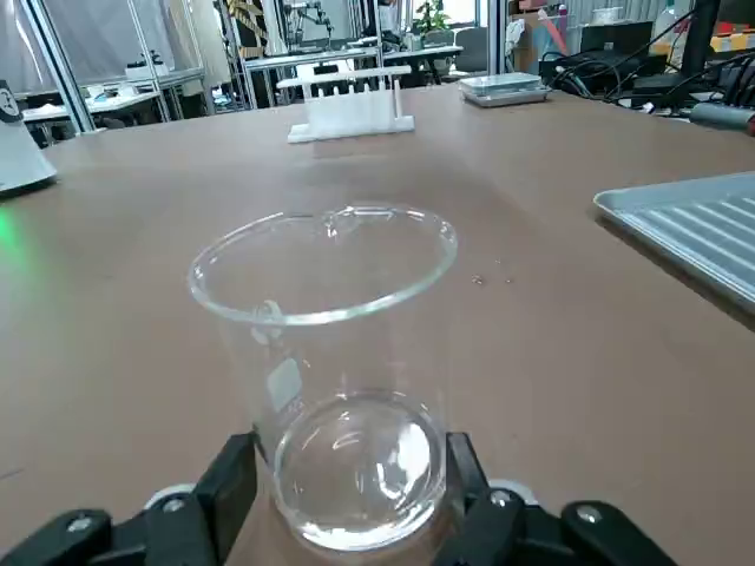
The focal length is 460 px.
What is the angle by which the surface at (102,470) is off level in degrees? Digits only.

0

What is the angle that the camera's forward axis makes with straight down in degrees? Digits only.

61

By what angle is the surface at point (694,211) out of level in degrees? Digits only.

1

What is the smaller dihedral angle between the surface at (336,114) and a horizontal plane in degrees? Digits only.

73

